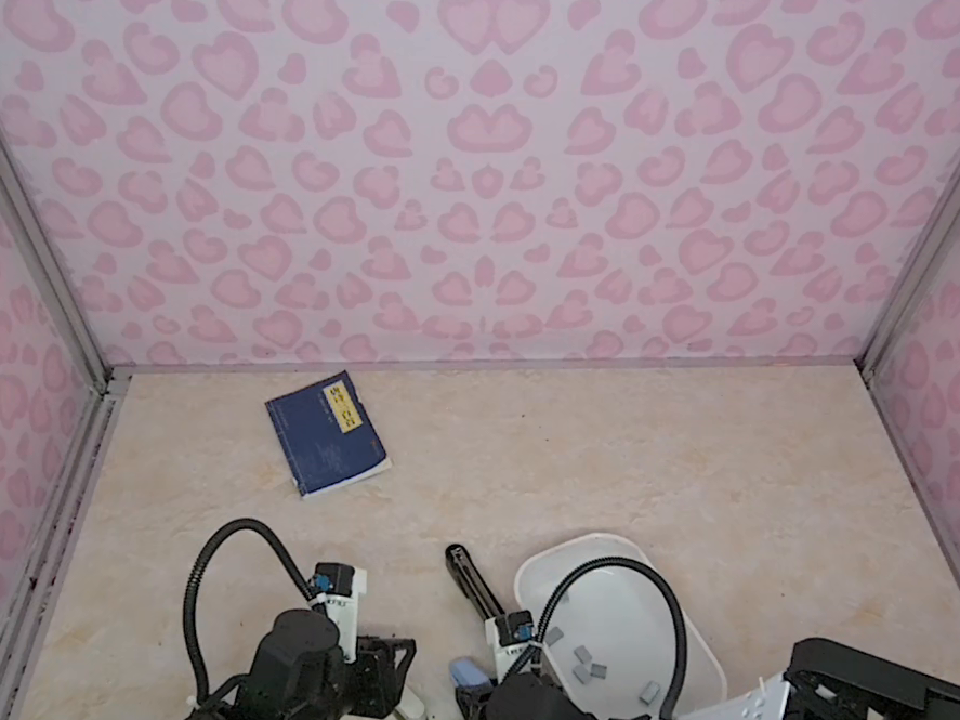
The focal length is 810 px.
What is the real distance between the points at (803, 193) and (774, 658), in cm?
59.3
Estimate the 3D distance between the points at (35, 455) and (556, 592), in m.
0.754
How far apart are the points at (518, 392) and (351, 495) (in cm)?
30.7
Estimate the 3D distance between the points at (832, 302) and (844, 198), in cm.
17.9
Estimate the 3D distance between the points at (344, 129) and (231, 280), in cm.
28.9
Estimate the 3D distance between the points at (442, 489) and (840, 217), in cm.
64.2
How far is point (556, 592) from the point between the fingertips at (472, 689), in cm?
18.1
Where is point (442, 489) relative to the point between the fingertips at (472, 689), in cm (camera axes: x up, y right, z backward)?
20.8, -3.4, -19.7
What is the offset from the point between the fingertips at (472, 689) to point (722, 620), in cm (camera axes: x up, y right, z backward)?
6.0, 30.1, -7.0
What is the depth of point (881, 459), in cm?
112.7
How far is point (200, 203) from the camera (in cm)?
105.6
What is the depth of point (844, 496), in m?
1.081
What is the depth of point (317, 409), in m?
1.171
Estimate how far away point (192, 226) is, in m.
1.080
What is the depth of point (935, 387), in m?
1.129
